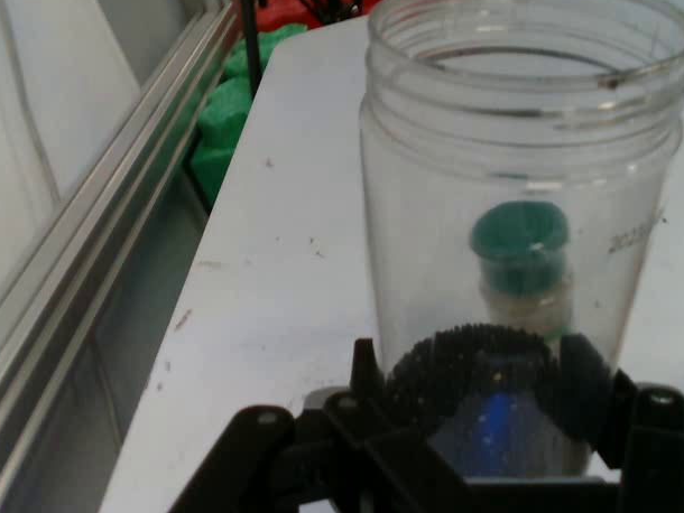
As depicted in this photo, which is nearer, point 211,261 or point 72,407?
point 211,261

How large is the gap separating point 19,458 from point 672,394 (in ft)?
1.484

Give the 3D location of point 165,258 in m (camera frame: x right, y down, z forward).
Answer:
(-0.220, 0.002, 0.849)

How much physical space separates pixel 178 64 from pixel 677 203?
687mm

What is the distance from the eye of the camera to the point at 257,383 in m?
0.376

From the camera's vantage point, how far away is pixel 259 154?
1.942ft

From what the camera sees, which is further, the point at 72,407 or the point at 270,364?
the point at 72,407

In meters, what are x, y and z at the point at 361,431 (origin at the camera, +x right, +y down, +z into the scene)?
(0.004, 0.033, 0.127)

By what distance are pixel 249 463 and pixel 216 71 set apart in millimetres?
891

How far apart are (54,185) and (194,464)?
16.67 inches

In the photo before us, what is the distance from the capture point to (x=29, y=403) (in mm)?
493

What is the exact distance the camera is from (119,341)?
2.345ft

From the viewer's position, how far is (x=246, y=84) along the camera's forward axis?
2.845 feet

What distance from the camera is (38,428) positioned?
0.494 meters

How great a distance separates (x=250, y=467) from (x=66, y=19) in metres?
0.750

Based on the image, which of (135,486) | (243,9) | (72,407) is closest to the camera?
(135,486)

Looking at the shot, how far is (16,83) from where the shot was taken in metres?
0.648

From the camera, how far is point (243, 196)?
543mm

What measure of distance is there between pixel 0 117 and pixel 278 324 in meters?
0.383

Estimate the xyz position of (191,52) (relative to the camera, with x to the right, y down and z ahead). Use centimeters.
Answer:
(-20.4, -27.8, 92.5)

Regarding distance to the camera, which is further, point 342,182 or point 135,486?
point 342,182

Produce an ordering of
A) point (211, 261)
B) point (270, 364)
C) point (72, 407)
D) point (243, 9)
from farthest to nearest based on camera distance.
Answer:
point (243, 9) → point (72, 407) → point (211, 261) → point (270, 364)

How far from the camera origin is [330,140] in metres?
0.573
